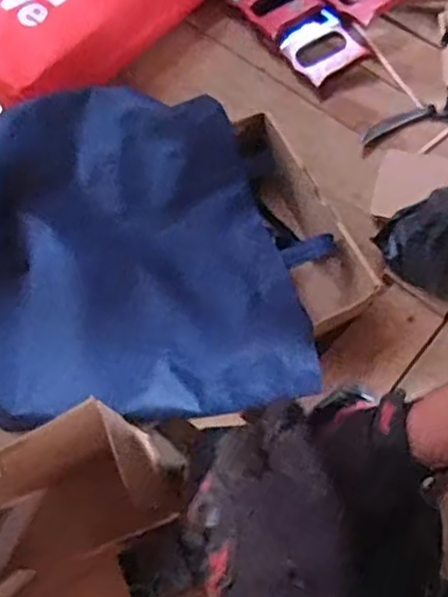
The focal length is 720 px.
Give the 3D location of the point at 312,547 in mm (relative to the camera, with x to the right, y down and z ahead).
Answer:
(47, 131, 393)

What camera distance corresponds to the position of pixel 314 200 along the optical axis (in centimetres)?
82.4

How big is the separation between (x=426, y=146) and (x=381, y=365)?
0.956ft

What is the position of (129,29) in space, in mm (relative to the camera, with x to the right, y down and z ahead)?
(-125, -357, 937)

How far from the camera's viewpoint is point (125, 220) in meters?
0.77

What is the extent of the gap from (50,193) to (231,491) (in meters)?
0.45

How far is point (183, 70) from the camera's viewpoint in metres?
1.02

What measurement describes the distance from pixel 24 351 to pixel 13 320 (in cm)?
3.2

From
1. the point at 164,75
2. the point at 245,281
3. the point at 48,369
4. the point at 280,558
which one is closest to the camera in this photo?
the point at 280,558

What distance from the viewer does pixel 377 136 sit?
93.2 cm

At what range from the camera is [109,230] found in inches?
29.85

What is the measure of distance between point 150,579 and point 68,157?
1.429 ft

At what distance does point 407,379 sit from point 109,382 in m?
0.32

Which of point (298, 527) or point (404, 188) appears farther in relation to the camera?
point (404, 188)

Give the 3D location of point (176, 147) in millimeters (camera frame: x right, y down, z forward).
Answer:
(-53, -167, 792)

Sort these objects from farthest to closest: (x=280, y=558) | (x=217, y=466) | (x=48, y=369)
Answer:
(x=48, y=369) → (x=217, y=466) → (x=280, y=558)

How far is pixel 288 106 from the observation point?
3.227 feet

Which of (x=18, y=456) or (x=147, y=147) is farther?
(x=147, y=147)

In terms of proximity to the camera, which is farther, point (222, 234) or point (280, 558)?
point (222, 234)

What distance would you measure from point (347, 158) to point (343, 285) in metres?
0.20

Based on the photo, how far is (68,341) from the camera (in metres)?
0.68

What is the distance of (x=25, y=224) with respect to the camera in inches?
28.55

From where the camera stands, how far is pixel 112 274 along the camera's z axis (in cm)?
72.6
